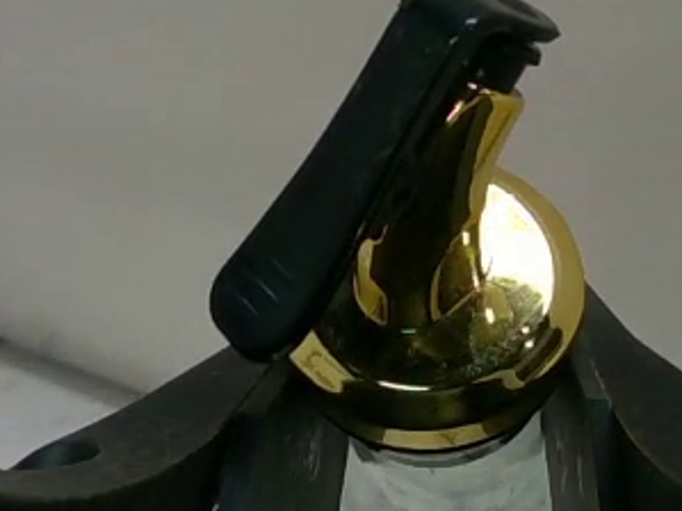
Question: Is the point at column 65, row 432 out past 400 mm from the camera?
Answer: Yes

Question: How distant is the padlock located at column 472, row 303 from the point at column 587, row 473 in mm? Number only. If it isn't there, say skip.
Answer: skip

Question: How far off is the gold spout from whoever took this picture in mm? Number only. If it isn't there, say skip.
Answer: 97

